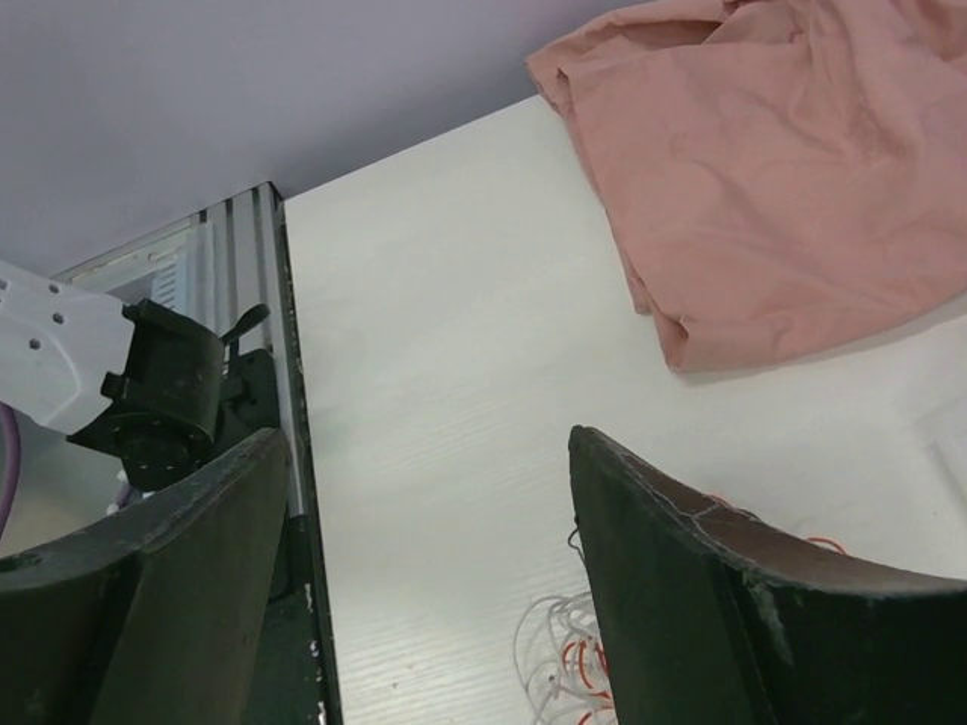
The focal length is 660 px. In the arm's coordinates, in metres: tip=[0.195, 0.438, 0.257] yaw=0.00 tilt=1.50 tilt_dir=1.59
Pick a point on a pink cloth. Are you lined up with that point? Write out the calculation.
Pink cloth: at (824, 142)
Spot straight below the gripper: (565, 649)
Offset right in the picture: about 0.217 m
Offset up in the picture: about 0.310 m
Picture right, in the arm's axes = (cos(yaw), sin(yaw)) = (cos(0.00), sin(0.00)) = (1.000, 0.000)
Picture up, in the arm's axes = (-sin(yaw), cos(yaw)) = (0.000, 1.000)
Move = offset right * picture right + offset up * picture up = 0.217 * (1.000, 0.000) + 0.310 * (0.000, 1.000) = (0.217, 0.310) m
Goal = tip + move = (0.195, 0.438) + (0.217, 0.310) = (0.412, 0.748) m
Distance to move = sqrt(0.217^2 + 0.310^2) = 0.378 m
Lined up (within 0.02 m)? 0.378 >= 0.02, so no
